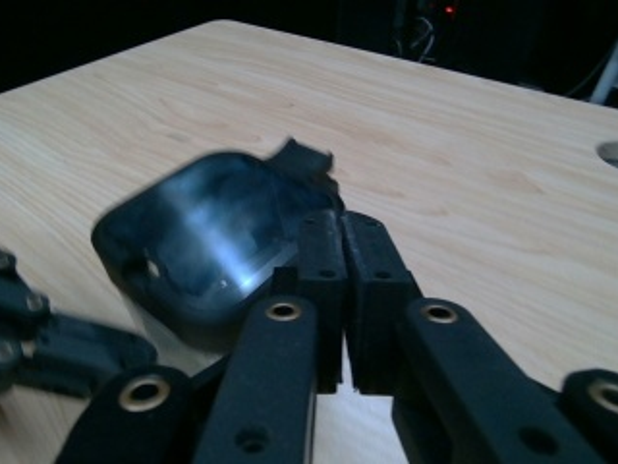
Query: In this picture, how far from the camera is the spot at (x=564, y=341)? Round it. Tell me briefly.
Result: Maybe 8 inches.
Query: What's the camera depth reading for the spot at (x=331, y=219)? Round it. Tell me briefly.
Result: 4 inches from the camera.
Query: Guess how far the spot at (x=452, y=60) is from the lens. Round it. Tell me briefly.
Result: Roughly 57 inches from the viewpoint.
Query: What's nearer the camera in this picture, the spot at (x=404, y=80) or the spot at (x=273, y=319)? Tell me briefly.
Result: Should be the spot at (x=273, y=319).
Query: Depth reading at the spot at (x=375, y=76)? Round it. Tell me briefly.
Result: Estimated at 18 inches.
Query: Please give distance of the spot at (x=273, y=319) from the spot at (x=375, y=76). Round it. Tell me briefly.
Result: 17 inches or so.
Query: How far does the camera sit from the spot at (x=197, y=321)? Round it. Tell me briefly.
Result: It's about 5 inches away.
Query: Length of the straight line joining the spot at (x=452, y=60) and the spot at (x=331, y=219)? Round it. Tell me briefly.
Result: The distance is about 61 inches.
